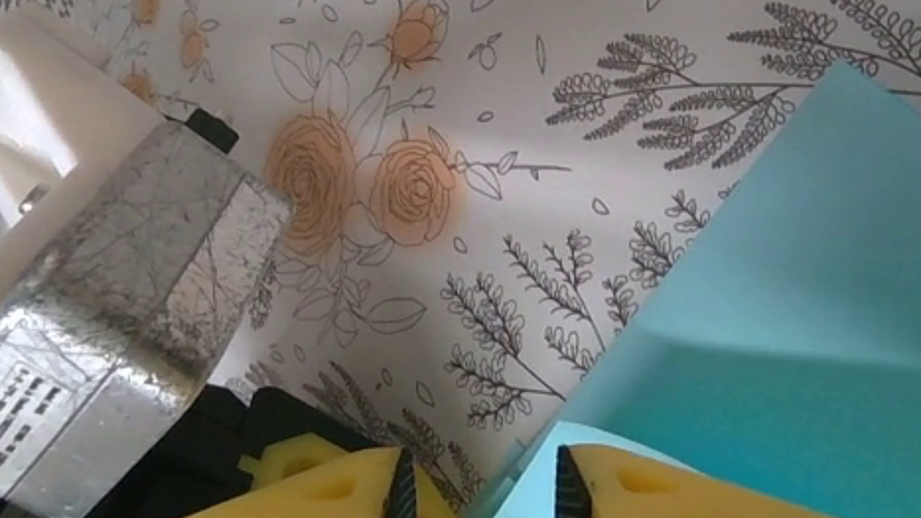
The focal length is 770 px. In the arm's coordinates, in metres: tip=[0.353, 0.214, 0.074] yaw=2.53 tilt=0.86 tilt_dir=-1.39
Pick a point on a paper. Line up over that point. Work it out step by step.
Paper: pixel (866, 308)
Spot straight below the gripper: (688, 415)
Error right in the image ≈ 0.031 m
Error up in the image ≈ 0.018 m
Image right, in the arm's axes = (cos(yaw), sin(yaw)) = (cos(2.53), sin(2.53)) = (-0.819, 0.574)
Image up, in the arm's axes = (-sin(yaw), cos(yaw)) = (-0.574, -0.819)
Move = error right * image right + error up * image up = 0.031 * (-0.819, 0.574) + 0.018 * (-0.574, -0.819) = (-0.036, 0.003) m
Goal = tip + move = (0.353, 0.214) + (-0.036, 0.003) = (0.317, 0.217) m
Length of the move = sqrt((-0.036)^2 + 0.003^2) = 0.036 m
Lined up before the move (within 0.02 m)? 0.036 >= 0.02, so no
